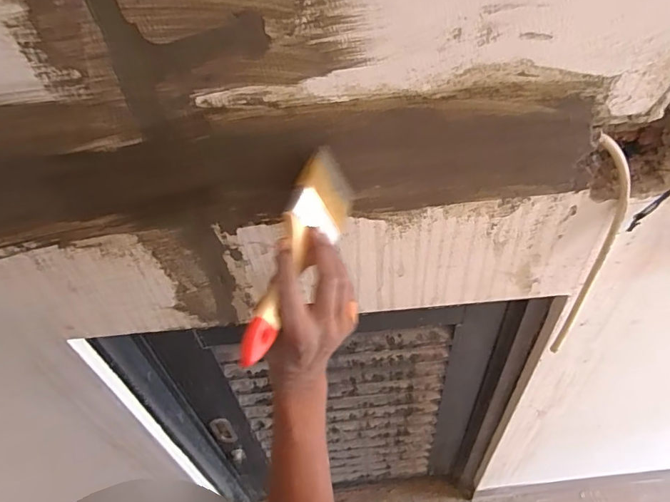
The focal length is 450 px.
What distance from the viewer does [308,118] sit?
0.423 m

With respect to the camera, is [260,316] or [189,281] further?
[189,281]

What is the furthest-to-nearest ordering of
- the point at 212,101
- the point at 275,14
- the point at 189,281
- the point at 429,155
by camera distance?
the point at 189,281
the point at 429,155
the point at 212,101
the point at 275,14

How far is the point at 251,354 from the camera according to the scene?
0.364 m

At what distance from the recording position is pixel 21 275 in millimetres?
555

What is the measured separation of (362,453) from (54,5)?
111.9 centimetres

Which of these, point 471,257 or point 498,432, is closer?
point 471,257

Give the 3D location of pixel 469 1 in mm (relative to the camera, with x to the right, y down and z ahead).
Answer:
(107, -196, 354)

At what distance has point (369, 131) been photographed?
1.426 ft

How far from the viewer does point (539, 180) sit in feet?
1.578

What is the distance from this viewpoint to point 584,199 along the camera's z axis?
0.501 m

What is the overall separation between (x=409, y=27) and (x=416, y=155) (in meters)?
0.124

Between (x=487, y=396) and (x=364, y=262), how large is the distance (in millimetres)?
548

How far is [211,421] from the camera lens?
3.276 ft

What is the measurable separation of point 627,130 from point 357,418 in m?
0.795

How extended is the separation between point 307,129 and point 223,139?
7.8cm

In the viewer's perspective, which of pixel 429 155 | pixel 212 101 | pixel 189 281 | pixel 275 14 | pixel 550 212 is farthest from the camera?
pixel 189 281

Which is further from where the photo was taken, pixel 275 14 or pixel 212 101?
pixel 212 101

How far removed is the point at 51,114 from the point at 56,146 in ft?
0.109

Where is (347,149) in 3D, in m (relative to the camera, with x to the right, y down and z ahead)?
(0.014, -0.099, 0.447)

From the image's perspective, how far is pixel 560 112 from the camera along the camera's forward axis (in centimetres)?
42.3

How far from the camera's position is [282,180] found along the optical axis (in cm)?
47.1

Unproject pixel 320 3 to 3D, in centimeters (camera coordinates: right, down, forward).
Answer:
(-1.0, -18.9, 35.6)
